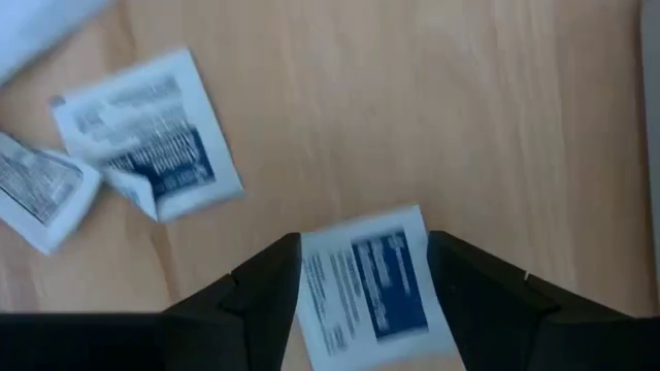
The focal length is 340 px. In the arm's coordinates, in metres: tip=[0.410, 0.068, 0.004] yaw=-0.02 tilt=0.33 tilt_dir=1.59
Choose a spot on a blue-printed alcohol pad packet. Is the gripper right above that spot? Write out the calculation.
Blue-printed alcohol pad packet: at (138, 124)
Where the gripper would land: (363, 239)
Gap right in the image ≈ -0.075 m
Gap up in the image ≈ 0.040 m
Image right, in the arm's axes = (cos(yaw), sin(yaw)) = (cos(-0.02), sin(-0.02)) = (1.000, -0.020)
Image up, in the arm's axes = (-sin(yaw), cos(yaw)) = (0.020, 1.000)
Move = gap right · image right + gap up · image up = -0.075 · (1.000, -0.020) + 0.040 · (0.020, 1.000) = (-0.074, 0.042) m
Goal = tip + move = (0.410, 0.068) + (-0.074, 0.042) = (0.336, 0.110) m
Length of the move = √((-0.074)² + 0.042²) = 0.085 m
Lined up (within 0.02 m)? 0.085 ≥ 0.02, so no
